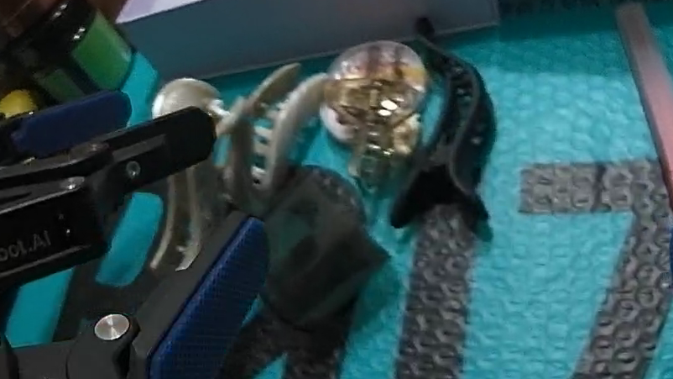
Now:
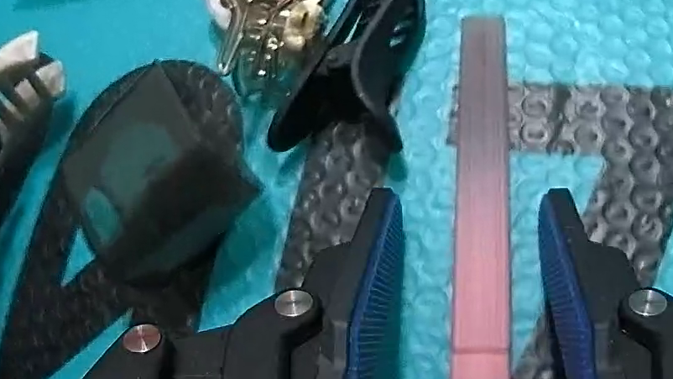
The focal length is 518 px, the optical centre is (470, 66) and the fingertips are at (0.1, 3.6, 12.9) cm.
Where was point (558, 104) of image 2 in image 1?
[598, 177]
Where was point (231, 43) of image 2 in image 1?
[358, 154]
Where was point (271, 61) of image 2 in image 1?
[386, 164]
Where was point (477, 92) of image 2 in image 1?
[538, 174]
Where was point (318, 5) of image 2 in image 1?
[417, 120]
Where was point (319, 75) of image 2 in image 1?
[424, 172]
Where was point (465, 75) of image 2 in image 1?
[529, 162]
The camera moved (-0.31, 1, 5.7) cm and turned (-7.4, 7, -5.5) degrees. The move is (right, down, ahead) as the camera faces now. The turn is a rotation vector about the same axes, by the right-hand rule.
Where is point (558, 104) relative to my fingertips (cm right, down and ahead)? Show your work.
Match in image 1: (598, 177)
Lens distortion: too large to triangulate
Depth by eye ≈ 14.6 cm
Right of the camera = (x - centre x) × depth / focal length = (558 - 470) × 14.6 / 518 = 2.5 cm
Down from the camera = (y - centre y) × depth / focal length = (104 - 66) × 14.6 / 518 = 1.1 cm
From the fingertips = (right, down, depth) - fingertips = (2.5, 1.1, 14.6) - (0.1, 3.6, 12.9) = (2.4, -2.5, 1.7) cm
Between the fingers? no
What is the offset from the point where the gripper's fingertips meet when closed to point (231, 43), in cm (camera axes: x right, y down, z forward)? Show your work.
Match in image 1: (358, 154)
Lens distortion: too large to triangulate
Depth by eye ≈ 13.4 cm
Right of the camera ≈ -6.7 cm
Down from the camera ≈ -0.7 cm
From the fingertips = (right, down, depth) - fingertips = (-6.7, -0.7, 13.4) - (0.1, 3.6, 12.9) = (-6.8, -4.3, 0.5) cm
Between the fingers? no
